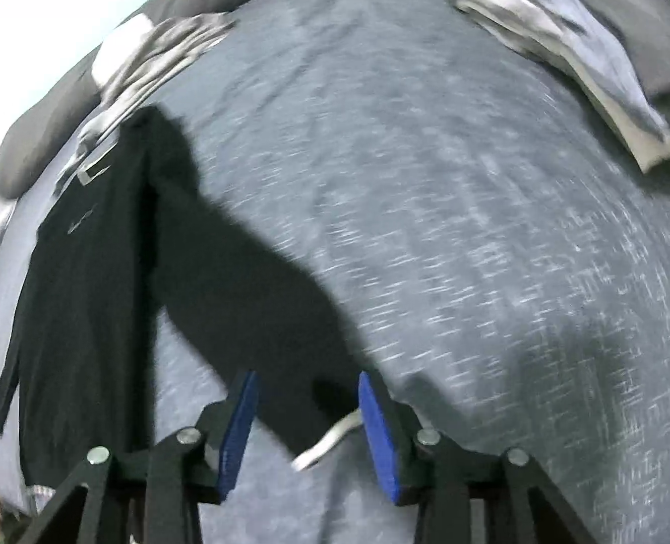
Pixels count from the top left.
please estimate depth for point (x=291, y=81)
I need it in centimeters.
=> 32.8 cm
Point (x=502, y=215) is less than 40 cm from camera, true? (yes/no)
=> yes
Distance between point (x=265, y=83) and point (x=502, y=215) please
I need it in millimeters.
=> 332 mm
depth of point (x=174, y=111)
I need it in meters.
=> 0.423 m
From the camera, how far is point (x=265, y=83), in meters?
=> 0.346 m
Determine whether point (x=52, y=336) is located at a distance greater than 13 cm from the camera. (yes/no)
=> yes
